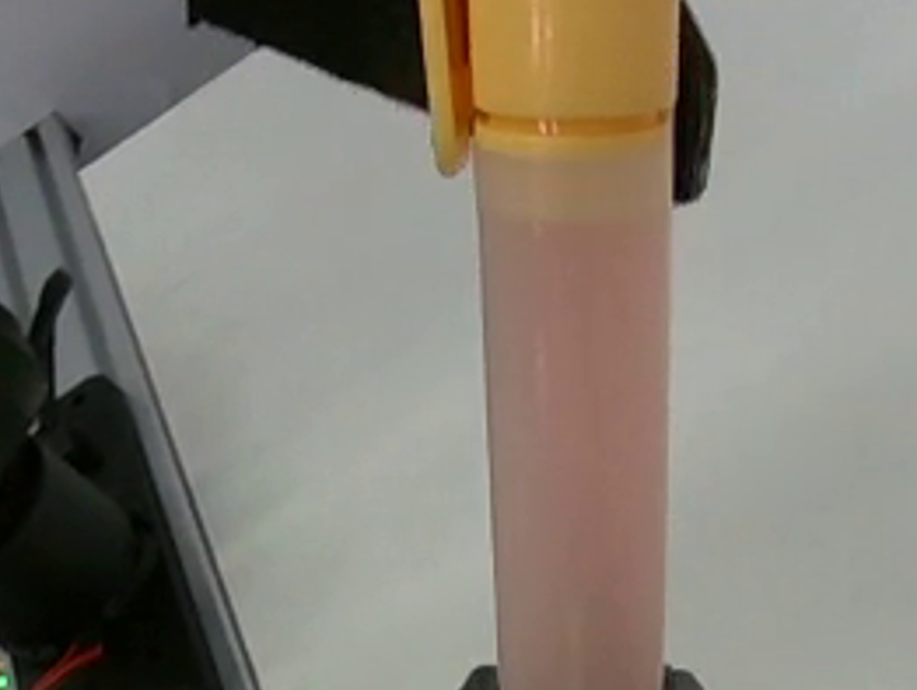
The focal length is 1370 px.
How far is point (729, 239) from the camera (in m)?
0.483
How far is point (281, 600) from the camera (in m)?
0.476
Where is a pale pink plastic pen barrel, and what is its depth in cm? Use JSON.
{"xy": [575, 232], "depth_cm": 9.3}
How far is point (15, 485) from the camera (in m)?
0.440
